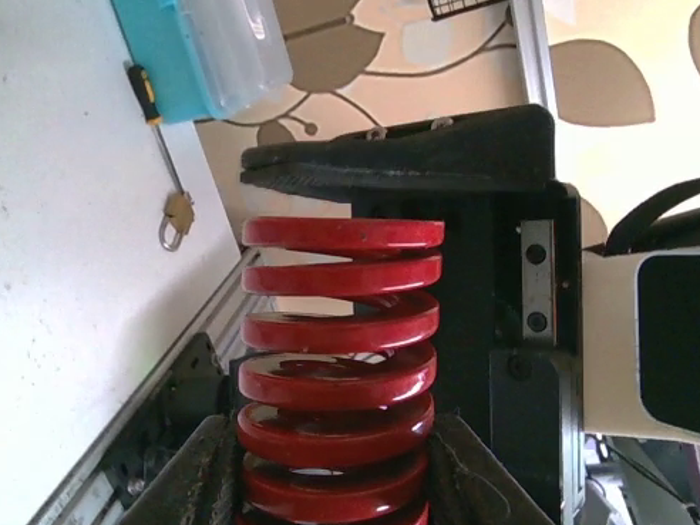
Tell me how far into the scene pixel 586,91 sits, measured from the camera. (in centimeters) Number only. 64.7
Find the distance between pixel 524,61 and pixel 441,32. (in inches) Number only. 4.1
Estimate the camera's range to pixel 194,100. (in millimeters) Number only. 572
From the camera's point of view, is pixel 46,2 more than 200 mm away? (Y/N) Y
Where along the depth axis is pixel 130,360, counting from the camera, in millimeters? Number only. 494
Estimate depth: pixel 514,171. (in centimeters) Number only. 12.2
